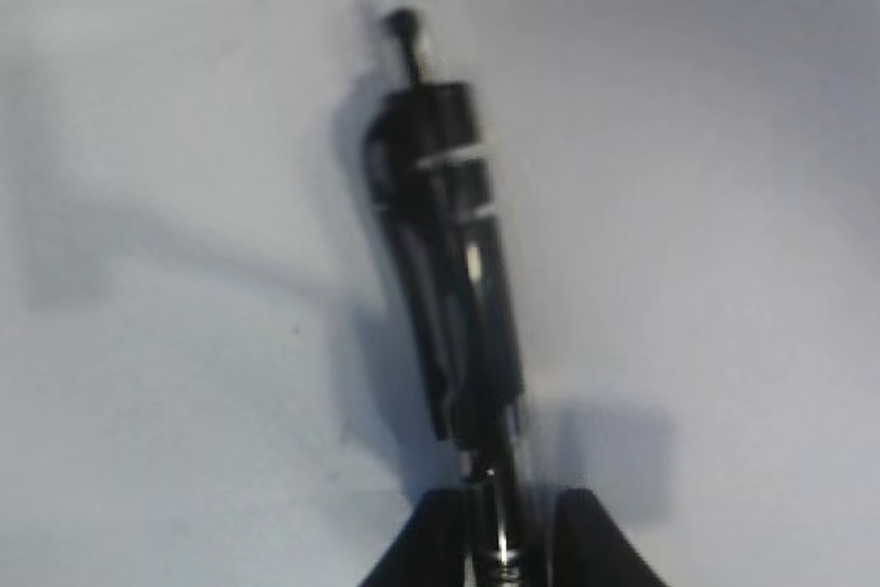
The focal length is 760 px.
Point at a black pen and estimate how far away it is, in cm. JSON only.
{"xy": [423, 155], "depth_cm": 9.5}
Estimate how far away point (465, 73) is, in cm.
9.6
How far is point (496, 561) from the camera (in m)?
0.108
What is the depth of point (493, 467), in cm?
10.5
